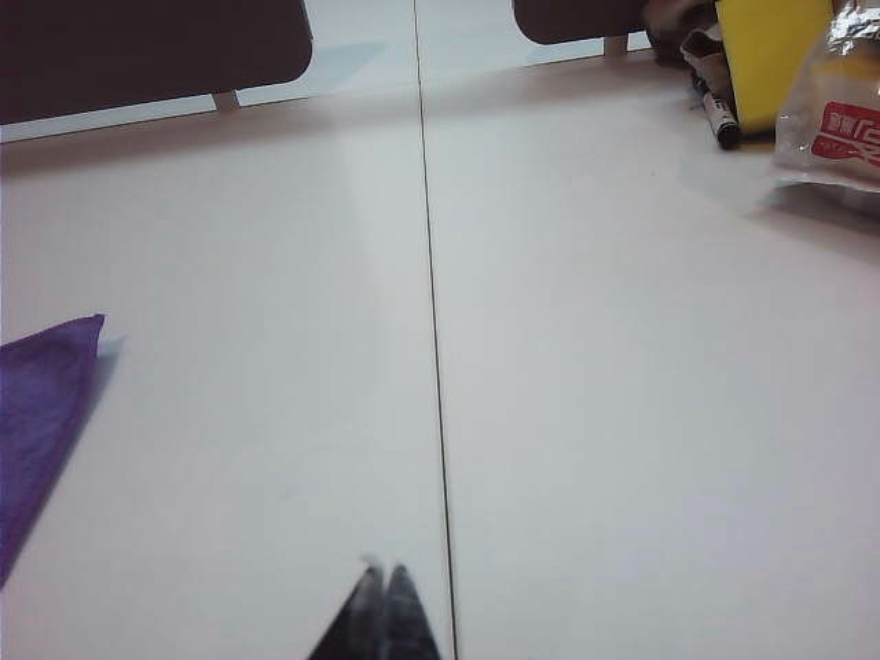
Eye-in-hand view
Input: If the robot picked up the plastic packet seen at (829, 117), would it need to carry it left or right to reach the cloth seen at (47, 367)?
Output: Left.
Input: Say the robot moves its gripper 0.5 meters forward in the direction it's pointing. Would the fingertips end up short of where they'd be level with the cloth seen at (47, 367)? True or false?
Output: False.
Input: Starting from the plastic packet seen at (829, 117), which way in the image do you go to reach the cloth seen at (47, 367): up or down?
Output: Down.
